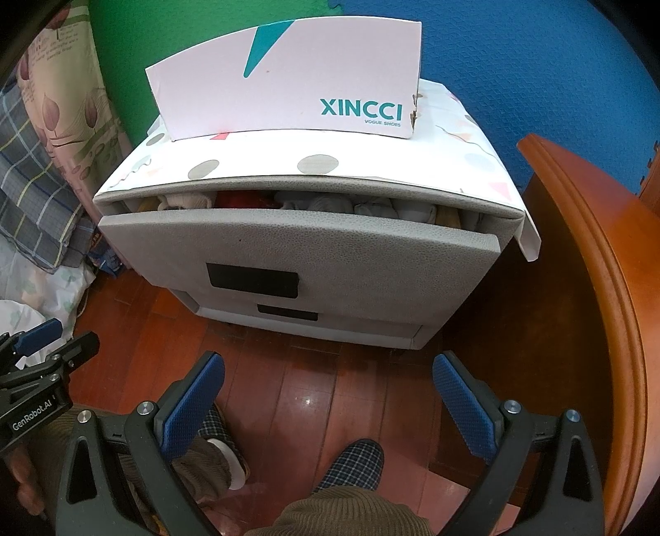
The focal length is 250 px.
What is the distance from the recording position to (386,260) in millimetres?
194

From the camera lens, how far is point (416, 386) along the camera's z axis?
50.5 centimetres

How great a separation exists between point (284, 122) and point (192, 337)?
1.890 ft

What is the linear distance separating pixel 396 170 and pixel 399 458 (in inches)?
21.15

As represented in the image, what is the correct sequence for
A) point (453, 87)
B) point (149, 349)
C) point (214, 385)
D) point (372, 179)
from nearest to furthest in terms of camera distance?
point (214, 385), point (372, 179), point (453, 87), point (149, 349)

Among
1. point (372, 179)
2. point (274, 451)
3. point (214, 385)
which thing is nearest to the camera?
point (214, 385)

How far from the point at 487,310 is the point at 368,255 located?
28.2 cm

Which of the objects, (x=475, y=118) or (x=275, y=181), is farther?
(x=475, y=118)

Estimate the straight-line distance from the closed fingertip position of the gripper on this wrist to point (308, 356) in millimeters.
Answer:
450

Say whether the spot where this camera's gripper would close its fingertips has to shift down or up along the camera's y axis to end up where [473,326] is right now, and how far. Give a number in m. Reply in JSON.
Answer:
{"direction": "down", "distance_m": 0.047}

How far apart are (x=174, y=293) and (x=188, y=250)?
0.249 m

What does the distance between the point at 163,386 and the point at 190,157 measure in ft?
1.905

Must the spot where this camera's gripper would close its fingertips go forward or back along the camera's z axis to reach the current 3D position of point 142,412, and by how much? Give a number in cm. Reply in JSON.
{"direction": "back", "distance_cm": 7.2}

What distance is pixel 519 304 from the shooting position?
0.853 ft

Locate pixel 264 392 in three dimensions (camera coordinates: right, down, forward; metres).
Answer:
(-0.146, 0.253, 0.513)

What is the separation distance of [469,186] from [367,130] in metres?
0.103

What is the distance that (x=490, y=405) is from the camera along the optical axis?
63 millimetres

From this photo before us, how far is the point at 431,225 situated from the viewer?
0.172 metres

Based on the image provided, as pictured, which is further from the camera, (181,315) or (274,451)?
(181,315)

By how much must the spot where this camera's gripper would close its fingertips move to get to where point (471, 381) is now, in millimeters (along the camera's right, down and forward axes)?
(51, 1, -52)

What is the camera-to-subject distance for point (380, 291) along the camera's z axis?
0.773 feet

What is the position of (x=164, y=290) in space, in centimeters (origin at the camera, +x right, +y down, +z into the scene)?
(-50.7, 3.2, 66.0)

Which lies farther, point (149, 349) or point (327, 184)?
point (149, 349)

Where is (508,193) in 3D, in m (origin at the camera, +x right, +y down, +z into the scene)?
(0.145, -0.070, 0.159)

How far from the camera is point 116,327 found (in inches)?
23.39

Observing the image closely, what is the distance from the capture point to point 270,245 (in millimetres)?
201

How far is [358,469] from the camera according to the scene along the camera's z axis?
1.209 ft
